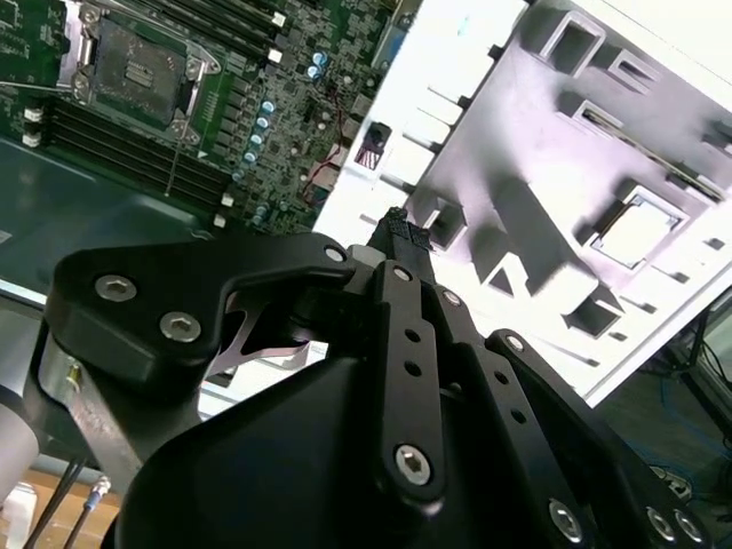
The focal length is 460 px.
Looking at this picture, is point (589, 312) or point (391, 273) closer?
point (391, 273)

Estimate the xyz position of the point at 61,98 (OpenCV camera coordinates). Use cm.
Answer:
(-22.3, -12.8, 33.1)

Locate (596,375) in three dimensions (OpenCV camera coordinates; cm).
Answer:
(24.9, 11.1, 48.3)

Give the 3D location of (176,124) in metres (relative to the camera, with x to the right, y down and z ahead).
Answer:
(-0.139, -0.110, 0.334)

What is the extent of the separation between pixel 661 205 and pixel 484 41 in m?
0.19

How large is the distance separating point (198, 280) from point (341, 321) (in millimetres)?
38

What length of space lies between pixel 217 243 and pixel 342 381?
0.04 meters

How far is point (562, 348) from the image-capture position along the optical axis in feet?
1.53

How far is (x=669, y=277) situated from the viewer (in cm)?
41.7

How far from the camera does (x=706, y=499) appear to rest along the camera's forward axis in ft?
6.32

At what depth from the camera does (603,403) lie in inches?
65.10

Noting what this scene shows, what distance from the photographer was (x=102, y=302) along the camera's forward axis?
70mm

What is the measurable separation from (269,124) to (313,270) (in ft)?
0.85

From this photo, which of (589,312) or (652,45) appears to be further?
(589,312)

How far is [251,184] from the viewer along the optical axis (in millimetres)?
360

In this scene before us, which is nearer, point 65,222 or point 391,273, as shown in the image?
point 391,273

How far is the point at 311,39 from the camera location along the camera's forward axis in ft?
1.00

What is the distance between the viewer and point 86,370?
7.1 centimetres

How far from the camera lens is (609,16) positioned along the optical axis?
0.30 meters

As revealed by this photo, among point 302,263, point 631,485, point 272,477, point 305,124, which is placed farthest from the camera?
point 305,124

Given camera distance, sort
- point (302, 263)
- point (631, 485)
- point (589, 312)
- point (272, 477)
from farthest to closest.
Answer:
point (589, 312) → point (302, 263) → point (631, 485) → point (272, 477)

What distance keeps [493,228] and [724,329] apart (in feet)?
4.28

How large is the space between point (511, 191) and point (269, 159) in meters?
0.19
